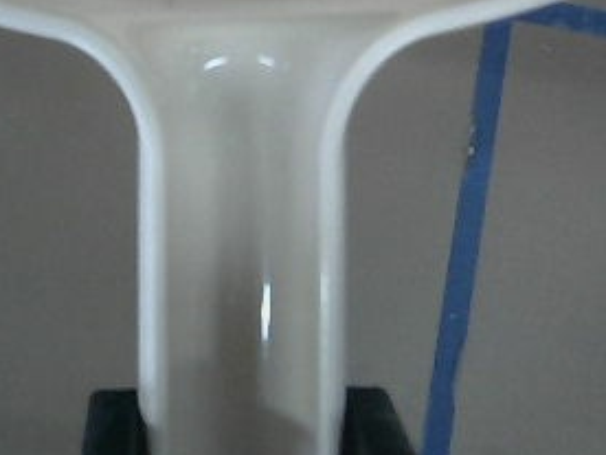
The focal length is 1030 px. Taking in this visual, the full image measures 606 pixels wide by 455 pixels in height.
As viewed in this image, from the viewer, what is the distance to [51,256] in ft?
1.104

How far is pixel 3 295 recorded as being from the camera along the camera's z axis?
0.335 metres

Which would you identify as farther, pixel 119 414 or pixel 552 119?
pixel 552 119

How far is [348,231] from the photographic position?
0.347 meters

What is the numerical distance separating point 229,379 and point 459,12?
68mm

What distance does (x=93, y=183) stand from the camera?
33.9 centimetres

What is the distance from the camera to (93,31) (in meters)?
0.158

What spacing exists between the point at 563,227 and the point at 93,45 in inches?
9.20

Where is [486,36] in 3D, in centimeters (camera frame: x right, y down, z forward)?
(6.2, -6.6, 36.1)

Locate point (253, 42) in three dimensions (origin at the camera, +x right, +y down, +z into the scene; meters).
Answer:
(-0.008, -0.030, 0.164)

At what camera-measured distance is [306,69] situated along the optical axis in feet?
0.538

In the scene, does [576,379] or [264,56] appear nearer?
[264,56]

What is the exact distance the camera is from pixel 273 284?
0.535 feet

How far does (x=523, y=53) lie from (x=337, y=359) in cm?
22.5

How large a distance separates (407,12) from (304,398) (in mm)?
64

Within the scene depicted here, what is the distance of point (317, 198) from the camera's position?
16.2cm

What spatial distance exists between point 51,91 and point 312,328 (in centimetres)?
20.8

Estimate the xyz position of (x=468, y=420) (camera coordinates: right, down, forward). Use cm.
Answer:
(5.3, 6.3, 34.8)

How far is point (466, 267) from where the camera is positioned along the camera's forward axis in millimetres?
352
